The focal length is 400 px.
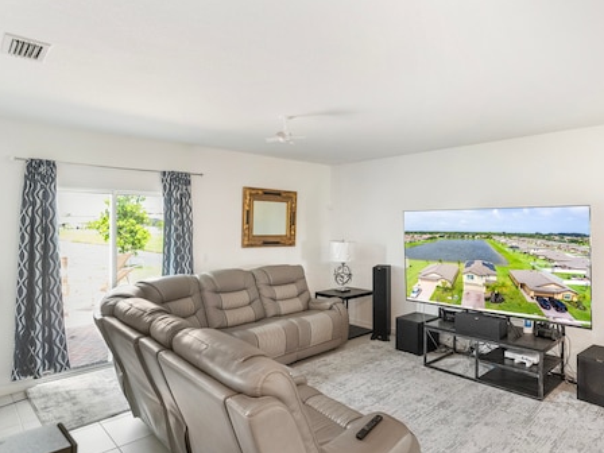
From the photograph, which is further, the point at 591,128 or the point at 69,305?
the point at 69,305

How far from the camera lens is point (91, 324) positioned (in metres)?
4.84

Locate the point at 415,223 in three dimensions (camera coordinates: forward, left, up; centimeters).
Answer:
(462, -136, 4)

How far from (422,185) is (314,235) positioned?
197 centimetres

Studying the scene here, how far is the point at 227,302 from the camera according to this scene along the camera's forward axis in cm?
462

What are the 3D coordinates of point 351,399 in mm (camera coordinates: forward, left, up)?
(3531, -446, -1535)

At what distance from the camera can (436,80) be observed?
260 cm

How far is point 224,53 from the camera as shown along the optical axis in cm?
228

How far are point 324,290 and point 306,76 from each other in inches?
164

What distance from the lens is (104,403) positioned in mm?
3620

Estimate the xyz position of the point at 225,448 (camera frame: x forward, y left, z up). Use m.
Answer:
(1.73, 0.32, -0.94)

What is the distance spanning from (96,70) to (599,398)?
15.1ft

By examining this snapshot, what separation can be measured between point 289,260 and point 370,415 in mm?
4148

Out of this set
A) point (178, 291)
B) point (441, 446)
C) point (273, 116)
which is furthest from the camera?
point (178, 291)

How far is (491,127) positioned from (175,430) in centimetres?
367

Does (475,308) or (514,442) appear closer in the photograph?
(514,442)

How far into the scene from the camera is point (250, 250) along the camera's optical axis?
5.67 metres

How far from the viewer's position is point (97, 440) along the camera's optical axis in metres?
3.05

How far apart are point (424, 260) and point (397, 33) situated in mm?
3040

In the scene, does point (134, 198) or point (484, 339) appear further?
point (134, 198)

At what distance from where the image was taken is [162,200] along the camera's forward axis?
4.84m

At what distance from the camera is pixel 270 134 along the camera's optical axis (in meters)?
4.31

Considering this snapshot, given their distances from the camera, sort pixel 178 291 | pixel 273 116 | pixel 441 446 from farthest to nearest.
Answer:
pixel 178 291 > pixel 273 116 > pixel 441 446
